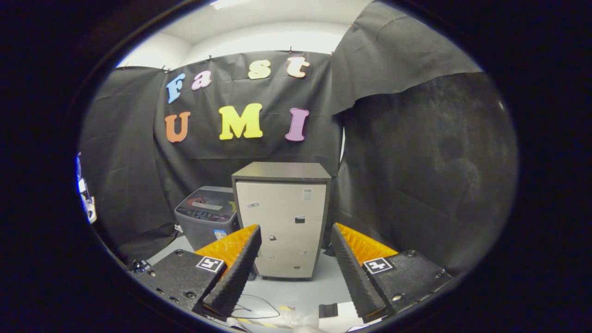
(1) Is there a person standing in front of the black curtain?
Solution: No, nobody is standing in front of the curtain.
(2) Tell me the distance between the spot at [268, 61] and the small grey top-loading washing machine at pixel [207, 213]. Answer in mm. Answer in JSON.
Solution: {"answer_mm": 1363}
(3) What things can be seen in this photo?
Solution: There are colourful letters on black curtains, a grey cabinet, a dark grey washing machine, some cables on the floor and two gripper fingers.
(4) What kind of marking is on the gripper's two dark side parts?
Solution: Each one has a small square black-and-white marker on it.
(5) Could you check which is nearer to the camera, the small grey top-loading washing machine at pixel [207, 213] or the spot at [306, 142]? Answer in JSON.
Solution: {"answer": "small grey top-loading washing machine at pixel [207, 213]"}
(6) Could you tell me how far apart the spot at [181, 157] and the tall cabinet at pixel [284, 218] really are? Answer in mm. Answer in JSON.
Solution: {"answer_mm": 1151}
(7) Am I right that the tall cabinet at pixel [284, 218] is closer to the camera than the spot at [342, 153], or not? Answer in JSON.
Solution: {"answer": true}
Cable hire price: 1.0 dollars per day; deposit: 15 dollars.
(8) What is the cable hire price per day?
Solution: The cable hire price is 1.0 dollars per day.
